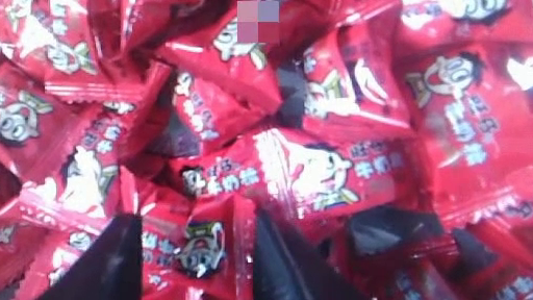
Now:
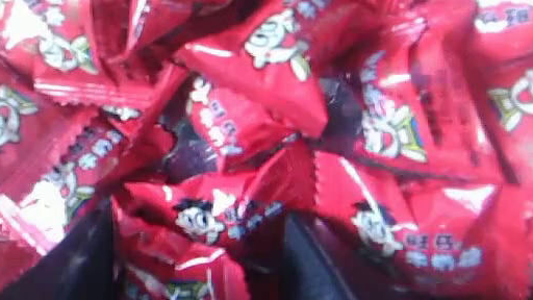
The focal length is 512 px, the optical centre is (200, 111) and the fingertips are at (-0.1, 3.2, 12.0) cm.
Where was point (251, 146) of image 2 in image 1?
[225, 131]
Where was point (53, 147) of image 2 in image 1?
[67, 139]
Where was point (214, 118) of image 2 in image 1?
[195, 107]
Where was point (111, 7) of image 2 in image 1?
[105, 17]
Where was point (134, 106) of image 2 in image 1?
[129, 101]
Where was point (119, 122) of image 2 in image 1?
[117, 115]
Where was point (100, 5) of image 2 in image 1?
[96, 16]
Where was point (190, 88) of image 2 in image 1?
[175, 83]
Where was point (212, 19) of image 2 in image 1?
[189, 24]
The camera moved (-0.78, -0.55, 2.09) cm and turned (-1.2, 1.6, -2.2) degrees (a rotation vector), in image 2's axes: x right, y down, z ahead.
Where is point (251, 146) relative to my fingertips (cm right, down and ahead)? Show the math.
In image 1: (225, 131)
Lens distortion: small
With the camera's turn undone = (225, 131) rotated by (1.2, -1.6, 2.2) degrees = (210, 121)
Parallax in x = 210 - 251 = -41 px
Pixels from centre = 210 - 200 = 10 px
Depth = (focal length × move right - pixels from centre × move ahead) / parallax = (512 × (-0.78) - 10 × 2.09) / (-41) = (-399.36 - 20.9) / (-41) = -420.26 / (-41) = 10.3 cm
Right of the camera = (x - centre x) × depth / focal length = (251 - 200) × 10.3 / 512 = 1.0 cm
Down from the camera = (y - centre y) × depth / focal length = (146 - 111) × 10.3 / 512 = 0.7 cm
Offset = (right, down, depth) - fingertips = (1.0, 0.7, 10.3) - (-0.1, 3.2, 12.0) = (1.1, -2.5, -1.7) cm
Would the fingertips close on that exact spot? no
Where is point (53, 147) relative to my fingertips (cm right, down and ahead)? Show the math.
In image 1: (67, 139)
Lens distortion: small
With the camera's turn undone = (67, 139) rotated by (1.2, -1.6, 2.2) degrees = (51, 123)
Parallax in y = 123 - 147 = -24 px
Pixels from centre = 123 - 111 = 12 px
Depth = (focal length × move down - pixels from centre × move ahead) / parallax = (512 × (-0.55) - 12 × 2.09) / (-24) = (-281.6 - 25.08) / (-24) = -306.68 / (-24) = 12.8 cm
Right of the camera = (x - centre x) × depth / focal length = (53 - 200) × 12.8 / 512 = -3.7 cm
Down from the camera = (y - centre y) × depth / focal length = (147 - 111) × 12.8 / 512 = 0.9 cm
Offset = (right, down, depth) - fingertips = (-3.7, 0.9, 12.8) - (-0.1, 3.2, 12.0) = (-3.6, -2.3, 0.8) cm
Would the fingertips close on that exact spot? no
